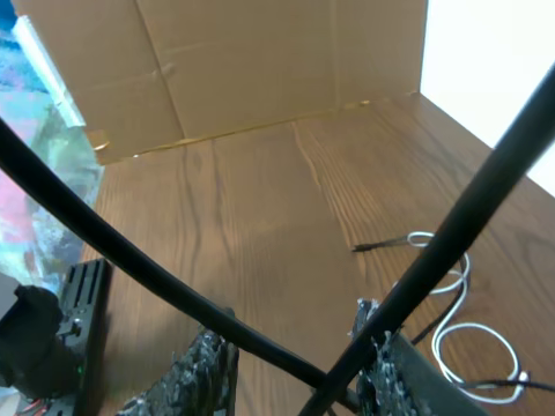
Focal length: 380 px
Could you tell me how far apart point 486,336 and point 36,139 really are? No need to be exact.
approx. 963 mm

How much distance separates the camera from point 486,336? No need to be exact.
approx. 443 mm

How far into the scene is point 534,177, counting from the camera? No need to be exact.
approx. 633 mm

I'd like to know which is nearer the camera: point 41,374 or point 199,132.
point 41,374

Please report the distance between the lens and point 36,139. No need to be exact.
approx. 868 mm

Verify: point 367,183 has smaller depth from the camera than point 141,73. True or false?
true

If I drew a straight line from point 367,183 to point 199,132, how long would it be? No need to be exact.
approx. 439 mm

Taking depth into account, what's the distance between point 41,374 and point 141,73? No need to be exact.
approx. 623 mm

